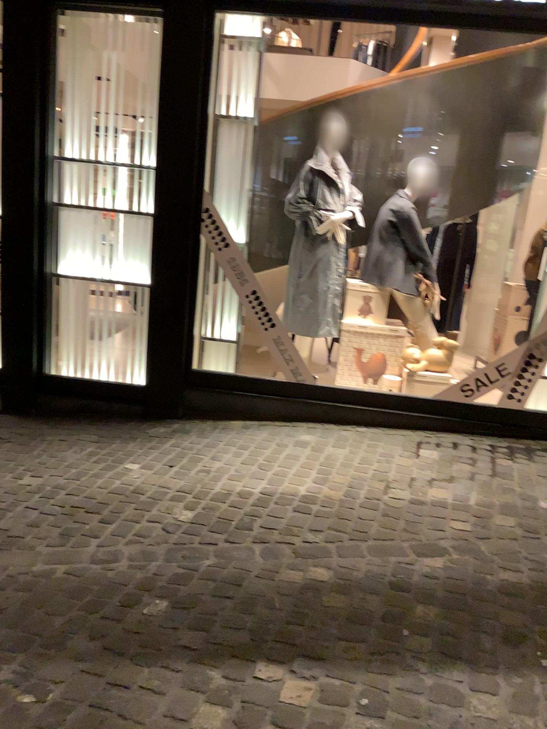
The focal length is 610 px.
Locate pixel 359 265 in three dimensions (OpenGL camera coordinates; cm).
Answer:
(63, 67, -444)

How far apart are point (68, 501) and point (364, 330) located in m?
2.35

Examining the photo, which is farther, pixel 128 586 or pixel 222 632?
pixel 128 586

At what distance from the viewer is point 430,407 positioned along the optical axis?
403 cm

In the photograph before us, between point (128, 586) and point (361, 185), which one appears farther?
point (361, 185)

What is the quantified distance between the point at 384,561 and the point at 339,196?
2675mm

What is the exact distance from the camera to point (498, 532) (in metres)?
2.69

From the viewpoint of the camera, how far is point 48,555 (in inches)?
98.0

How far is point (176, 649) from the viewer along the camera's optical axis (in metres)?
1.91

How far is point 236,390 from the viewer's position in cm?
416

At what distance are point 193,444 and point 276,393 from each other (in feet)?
2.54

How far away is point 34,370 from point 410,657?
10.8 feet

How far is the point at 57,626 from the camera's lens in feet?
6.65

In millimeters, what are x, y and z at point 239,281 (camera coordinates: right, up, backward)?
(-217, 490, -3984)

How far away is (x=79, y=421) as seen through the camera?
4.05 m

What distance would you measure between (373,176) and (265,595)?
333cm

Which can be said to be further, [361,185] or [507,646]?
[361,185]

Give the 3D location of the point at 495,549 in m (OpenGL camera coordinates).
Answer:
(0.94, -0.81, -2.55)

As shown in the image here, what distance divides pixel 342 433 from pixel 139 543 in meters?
1.65

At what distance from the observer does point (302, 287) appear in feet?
14.0

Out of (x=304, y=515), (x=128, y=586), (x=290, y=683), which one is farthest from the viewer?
(x=304, y=515)

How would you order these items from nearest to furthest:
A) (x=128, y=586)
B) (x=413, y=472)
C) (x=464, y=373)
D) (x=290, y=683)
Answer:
(x=290, y=683) → (x=128, y=586) → (x=413, y=472) → (x=464, y=373)

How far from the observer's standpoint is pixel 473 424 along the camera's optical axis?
396 centimetres
